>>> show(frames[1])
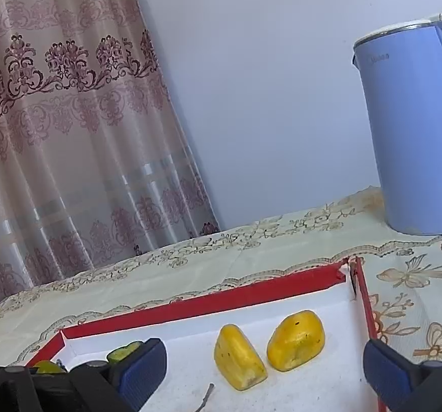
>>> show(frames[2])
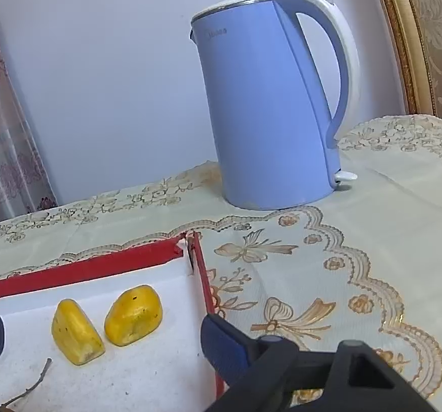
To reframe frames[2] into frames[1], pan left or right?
left

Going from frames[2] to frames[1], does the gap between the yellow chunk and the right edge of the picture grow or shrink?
shrink

